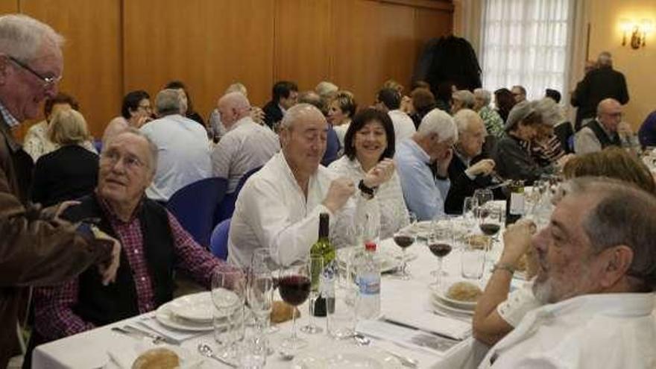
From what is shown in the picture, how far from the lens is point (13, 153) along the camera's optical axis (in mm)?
2205

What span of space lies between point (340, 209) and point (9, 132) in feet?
4.77

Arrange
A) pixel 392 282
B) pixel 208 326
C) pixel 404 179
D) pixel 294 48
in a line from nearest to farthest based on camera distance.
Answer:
pixel 208 326 < pixel 392 282 < pixel 404 179 < pixel 294 48

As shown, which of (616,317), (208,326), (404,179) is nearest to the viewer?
(616,317)

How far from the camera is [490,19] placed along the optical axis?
42.2 ft

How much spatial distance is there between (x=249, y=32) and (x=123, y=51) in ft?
6.37

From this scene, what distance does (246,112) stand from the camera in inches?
253

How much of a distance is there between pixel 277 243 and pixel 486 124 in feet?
18.2

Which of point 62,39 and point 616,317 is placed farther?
point 62,39

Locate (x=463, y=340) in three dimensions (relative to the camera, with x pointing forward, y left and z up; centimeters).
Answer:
(213, -40, -47)

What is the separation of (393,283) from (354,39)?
9.09 meters

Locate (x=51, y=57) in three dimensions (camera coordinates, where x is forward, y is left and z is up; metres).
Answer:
(2.24, 0.87, 0.40)

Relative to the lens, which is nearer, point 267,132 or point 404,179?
point 404,179

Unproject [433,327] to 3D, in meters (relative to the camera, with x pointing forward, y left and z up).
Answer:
(2.22, -0.33, -0.45)

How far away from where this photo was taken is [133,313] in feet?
8.46

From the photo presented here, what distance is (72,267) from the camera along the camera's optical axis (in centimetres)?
202

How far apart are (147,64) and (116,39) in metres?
0.48

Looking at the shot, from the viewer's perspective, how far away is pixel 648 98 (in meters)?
11.5

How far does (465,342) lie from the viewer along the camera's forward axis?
2.12 metres

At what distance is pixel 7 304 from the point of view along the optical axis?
6.97 ft

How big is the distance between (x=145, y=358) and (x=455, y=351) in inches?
34.4

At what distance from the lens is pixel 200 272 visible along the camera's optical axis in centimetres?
283
